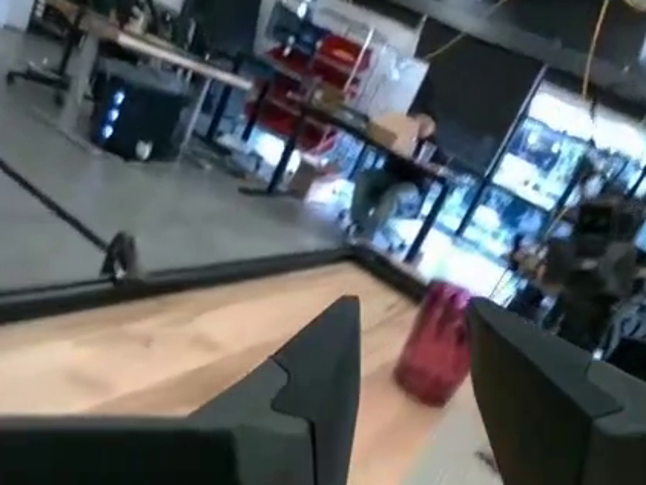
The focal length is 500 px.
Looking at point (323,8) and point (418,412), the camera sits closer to point (418,412).
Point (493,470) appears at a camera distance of 441 mm.
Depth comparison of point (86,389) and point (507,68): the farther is point (507,68).
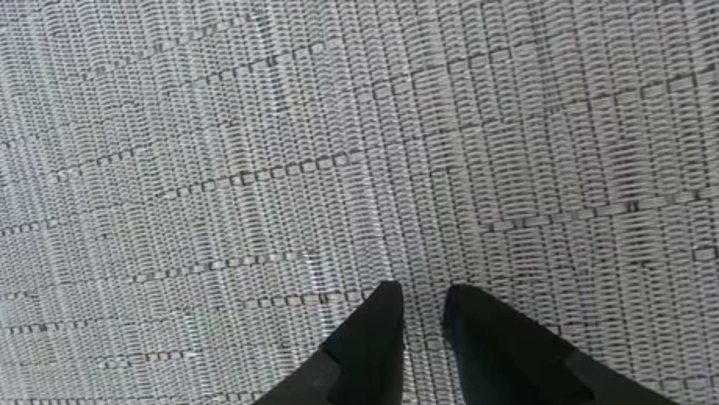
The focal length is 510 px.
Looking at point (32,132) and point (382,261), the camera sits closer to point (382,261).
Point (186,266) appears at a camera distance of 128 mm.
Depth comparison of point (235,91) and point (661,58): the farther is point (235,91).
